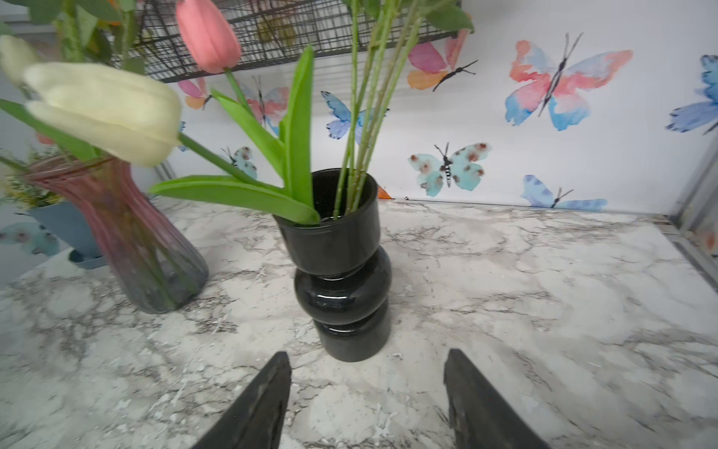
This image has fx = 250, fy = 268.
When the flower located at column 118, row 109 is the comparison point, does the black vase located at column 345, row 279 sit farther from the camera or closer to it?
farther
From the camera's view, to reach the black vase located at column 345, row 279, which way must the flower located at column 118, row 109 travel horizontally?
right
To get to the flower located at column 118, row 109, does the black vase located at column 345, row 279 need to travel up or down in the frame?
up
